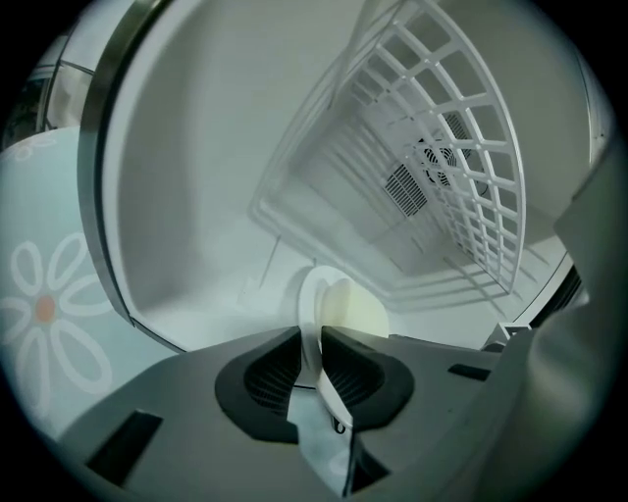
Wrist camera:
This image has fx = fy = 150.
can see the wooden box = NO
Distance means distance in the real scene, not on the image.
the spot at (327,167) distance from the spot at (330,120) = 0.06m
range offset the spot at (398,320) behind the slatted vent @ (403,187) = 0.06m
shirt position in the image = No shirt in this image
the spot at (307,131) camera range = 0.14m
